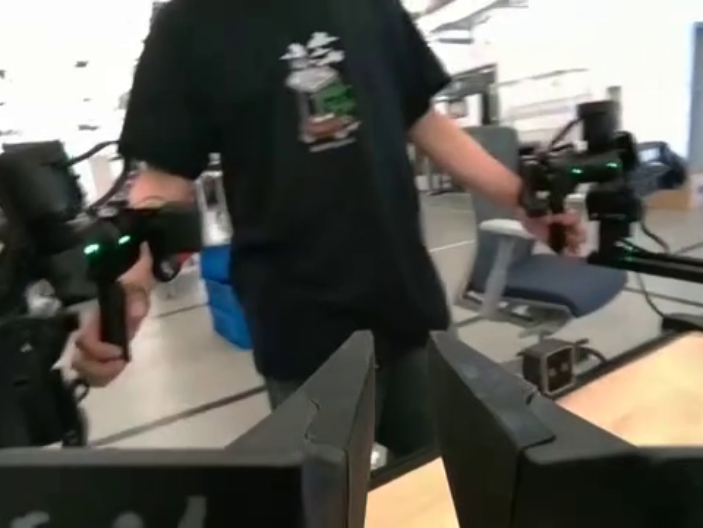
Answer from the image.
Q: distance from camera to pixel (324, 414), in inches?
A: Roughly 2.6 in from the viewpoint.
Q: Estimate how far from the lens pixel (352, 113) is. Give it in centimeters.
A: 64.5 cm, roughly.
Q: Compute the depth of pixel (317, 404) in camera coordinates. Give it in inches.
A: That's 2.8 in.
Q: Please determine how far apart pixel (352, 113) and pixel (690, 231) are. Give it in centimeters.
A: They're about 430.6 cm apart.
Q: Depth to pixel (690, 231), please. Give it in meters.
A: About 3.891 m.
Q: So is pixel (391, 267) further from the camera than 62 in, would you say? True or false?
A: false
